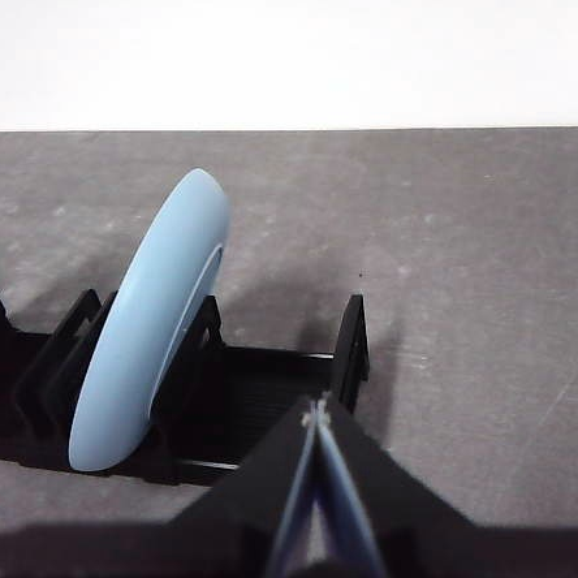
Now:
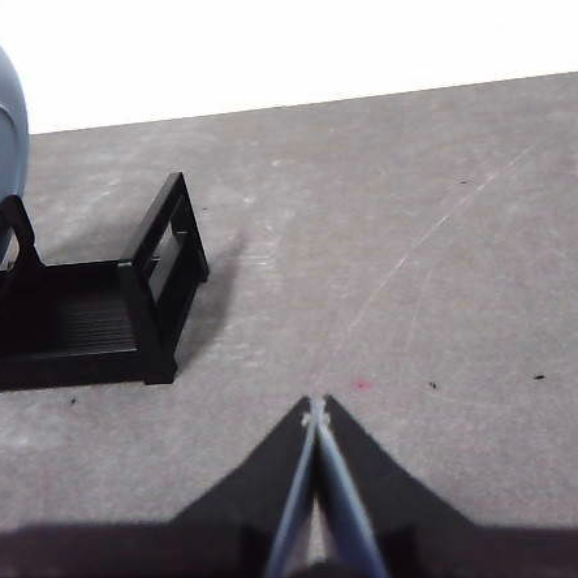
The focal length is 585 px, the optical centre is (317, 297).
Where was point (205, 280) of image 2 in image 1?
[365, 379]
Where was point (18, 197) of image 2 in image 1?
[213, 295]
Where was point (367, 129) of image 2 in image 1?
[526, 182]
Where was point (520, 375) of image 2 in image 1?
out of view
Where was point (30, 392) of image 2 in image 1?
hidden
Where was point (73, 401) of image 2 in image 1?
hidden
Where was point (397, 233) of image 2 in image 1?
[557, 351]
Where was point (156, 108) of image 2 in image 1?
[307, 118]
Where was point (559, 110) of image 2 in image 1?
out of view
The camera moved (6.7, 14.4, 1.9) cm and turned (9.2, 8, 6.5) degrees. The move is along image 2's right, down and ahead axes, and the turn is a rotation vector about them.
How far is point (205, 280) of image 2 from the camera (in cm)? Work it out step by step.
Same point in image 1: (365, 379)
Lens distortion: small
Corrected for the turn = (365, 379) rotated by (-9.2, -8, -6.5) degrees = (298, 476)
Parallax in y = 476 - 280 = 196 px
Pixels from centre = 476 - 297 = 179 px
Depth = (focal length * move down - pixels from centre * move ahead) / parallax = (585 * 14.4 - 179 * 1.9) / 196 = (8424 - 340.1) / 196 = 8083.9 / 196 = 41.2 cm
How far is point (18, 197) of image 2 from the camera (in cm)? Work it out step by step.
Same point in image 1: (213, 295)
Lens distortion: small
Corrected for the turn = (213, 295) rotated by (-9.2, -8, -6.5) degrees = (130, 409)
Parallax in y = 409 - 197 = 212 px
Pixels from centre = 409 - 297 = 112 px
Depth = (focal length * move down - pixels from centre * move ahead) / parallax = (585 * 14.4 - 112 * 1.9) / 212 = (8424 - 212.8) / 212 = 8211.2 / 212 = 38.7 cm
